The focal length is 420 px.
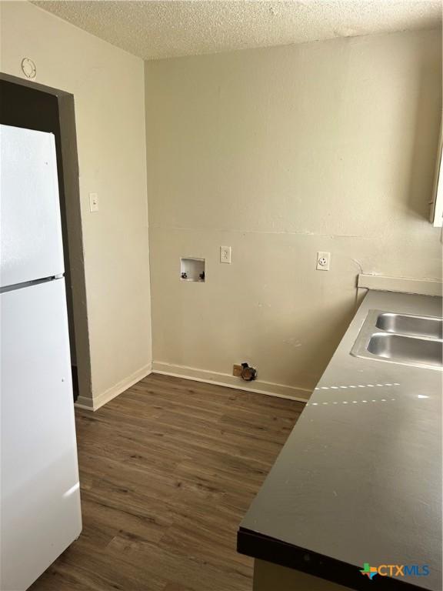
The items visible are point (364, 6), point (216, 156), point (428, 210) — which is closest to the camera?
point (364, 6)

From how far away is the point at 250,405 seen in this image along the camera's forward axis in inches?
119

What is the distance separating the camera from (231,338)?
10.5ft

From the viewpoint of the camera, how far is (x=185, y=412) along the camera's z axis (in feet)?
9.48

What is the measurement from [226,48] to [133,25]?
0.65m

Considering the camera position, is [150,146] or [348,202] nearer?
[348,202]

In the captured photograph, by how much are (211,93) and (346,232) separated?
1326 mm

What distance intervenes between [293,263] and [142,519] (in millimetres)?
1801

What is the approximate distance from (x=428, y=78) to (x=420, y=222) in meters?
0.80

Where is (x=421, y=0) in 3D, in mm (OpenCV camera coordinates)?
(939, -1382, 1962)

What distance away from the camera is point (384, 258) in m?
2.65

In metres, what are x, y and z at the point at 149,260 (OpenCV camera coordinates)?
(-0.58, -0.28, 3.37)

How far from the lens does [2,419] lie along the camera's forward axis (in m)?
1.34

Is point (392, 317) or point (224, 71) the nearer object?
point (392, 317)

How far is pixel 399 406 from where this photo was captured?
4.15 ft

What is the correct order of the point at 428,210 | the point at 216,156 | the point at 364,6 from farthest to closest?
the point at 216,156 > the point at 428,210 > the point at 364,6

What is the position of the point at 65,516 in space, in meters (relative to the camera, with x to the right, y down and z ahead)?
(-0.62, 0.88, 1.67)

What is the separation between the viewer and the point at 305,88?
8.64 ft

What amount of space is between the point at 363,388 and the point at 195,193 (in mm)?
2116

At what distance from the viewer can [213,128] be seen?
2.92 metres

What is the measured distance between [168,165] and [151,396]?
1725mm

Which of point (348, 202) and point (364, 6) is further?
point (348, 202)

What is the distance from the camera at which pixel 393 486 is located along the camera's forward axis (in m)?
0.91
